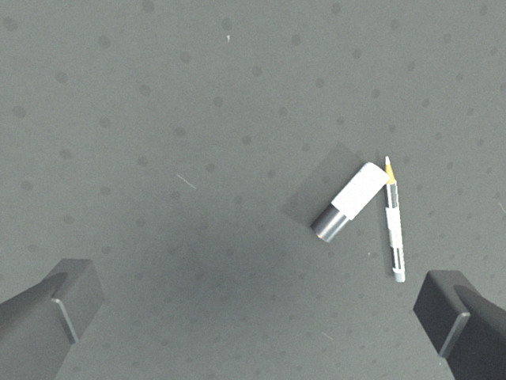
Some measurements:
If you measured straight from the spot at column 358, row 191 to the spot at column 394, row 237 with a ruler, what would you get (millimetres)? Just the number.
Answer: 74
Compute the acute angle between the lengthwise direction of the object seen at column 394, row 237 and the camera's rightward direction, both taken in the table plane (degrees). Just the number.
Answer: 73
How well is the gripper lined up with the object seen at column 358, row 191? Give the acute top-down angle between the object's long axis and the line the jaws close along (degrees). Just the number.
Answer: 50
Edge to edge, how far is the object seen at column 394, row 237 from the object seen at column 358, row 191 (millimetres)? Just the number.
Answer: 5
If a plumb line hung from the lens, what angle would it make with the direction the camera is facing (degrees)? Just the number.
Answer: 24
